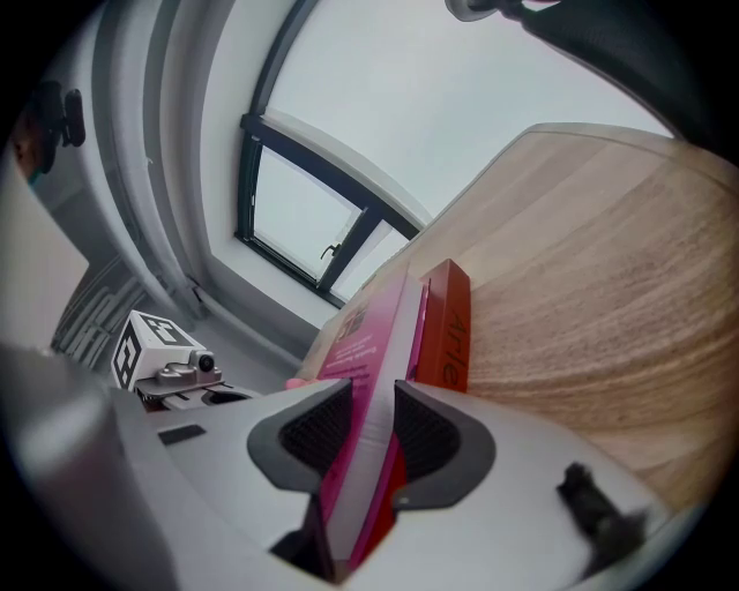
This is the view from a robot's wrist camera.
| the spot at (412,342) or the spot at (237,180) farther away | the spot at (237,180) |
| the spot at (405,449) or the spot at (246,324) farther away | the spot at (246,324) |
| the spot at (500,305) or the spot at (226,303) farther away | the spot at (226,303) |
| viewer distance to the spot at (501,342) | 107 mm |
| Distance (the spot at (501,342), the spot at (237,180)) | 1497 mm |
